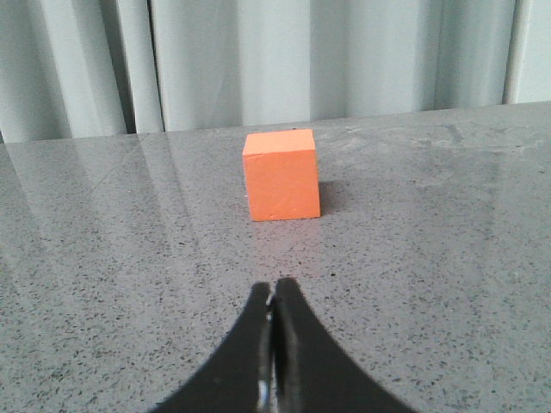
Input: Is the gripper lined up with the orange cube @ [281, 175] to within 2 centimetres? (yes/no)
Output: no
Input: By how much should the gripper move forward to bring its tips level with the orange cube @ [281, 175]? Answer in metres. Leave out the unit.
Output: 0.230
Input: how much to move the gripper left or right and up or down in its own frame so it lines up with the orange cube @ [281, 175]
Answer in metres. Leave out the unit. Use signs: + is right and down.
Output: 0.003, 0.033
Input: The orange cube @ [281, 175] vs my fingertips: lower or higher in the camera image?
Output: higher
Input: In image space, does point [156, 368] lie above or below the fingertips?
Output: below
